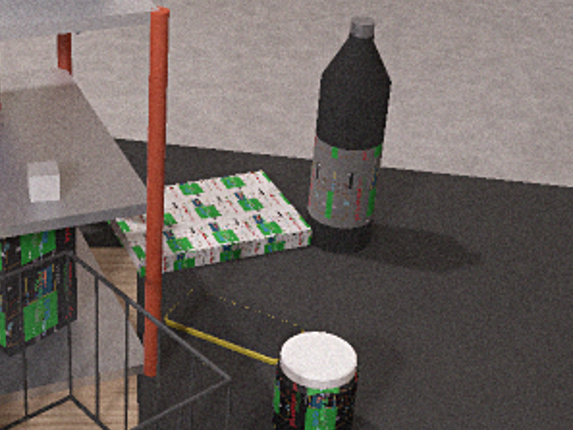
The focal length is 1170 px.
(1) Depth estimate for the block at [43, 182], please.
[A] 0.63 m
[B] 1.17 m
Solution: B
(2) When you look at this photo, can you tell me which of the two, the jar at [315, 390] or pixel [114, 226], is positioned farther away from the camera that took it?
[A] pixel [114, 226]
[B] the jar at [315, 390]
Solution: A
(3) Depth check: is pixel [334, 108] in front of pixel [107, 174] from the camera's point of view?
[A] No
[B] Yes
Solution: A
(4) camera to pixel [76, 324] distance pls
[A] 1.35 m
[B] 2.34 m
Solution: A
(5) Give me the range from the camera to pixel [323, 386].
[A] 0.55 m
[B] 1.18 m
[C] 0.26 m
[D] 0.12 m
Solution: B
